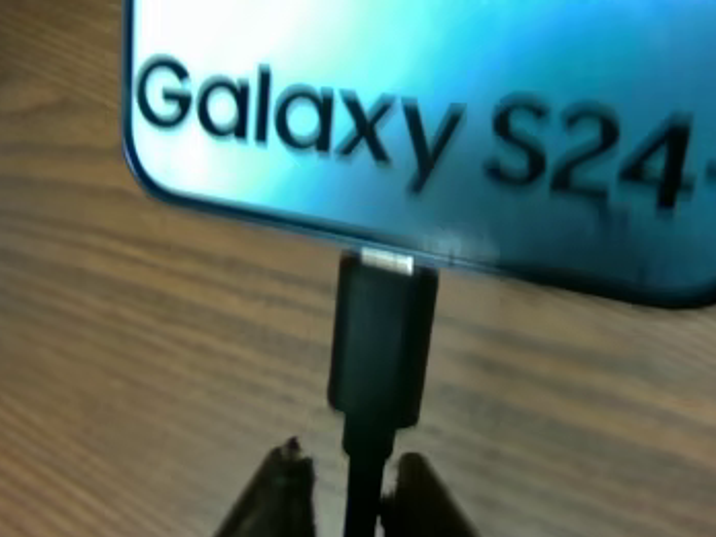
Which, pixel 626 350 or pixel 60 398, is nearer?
pixel 626 350

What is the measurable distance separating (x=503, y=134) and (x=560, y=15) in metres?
0.012

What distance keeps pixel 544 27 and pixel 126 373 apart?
8.90 inches

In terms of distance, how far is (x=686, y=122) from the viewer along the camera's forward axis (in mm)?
60

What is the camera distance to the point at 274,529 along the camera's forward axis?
0.070 meters

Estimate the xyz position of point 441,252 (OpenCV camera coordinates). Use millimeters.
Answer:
(9, -2, 69)

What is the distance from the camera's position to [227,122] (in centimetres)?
7.4

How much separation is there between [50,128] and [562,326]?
0.204 metres

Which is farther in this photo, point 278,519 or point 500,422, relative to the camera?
point 500,422

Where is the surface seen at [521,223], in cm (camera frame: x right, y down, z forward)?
(1.6, -0.5, 6.6)

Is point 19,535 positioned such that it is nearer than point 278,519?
No

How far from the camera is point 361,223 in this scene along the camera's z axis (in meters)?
0.071

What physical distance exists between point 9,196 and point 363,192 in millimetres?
242

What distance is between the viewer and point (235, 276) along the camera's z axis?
237 millimetres

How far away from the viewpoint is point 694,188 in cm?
6.1

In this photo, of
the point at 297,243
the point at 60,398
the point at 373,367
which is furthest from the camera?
the point at 60,398

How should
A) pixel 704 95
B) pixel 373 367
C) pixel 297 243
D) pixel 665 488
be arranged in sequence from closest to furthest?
1. pixel 704 95
2. pixel 373 367
3. pixel 665 488
4. pixel 297 243

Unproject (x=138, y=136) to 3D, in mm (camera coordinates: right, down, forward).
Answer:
(-26, -16, 79)

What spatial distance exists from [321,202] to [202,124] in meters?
0.017

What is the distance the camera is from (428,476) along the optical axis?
0.276 ft

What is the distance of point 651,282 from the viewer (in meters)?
0.064

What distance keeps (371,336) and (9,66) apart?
24.8 cm

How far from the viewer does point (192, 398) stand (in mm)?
244
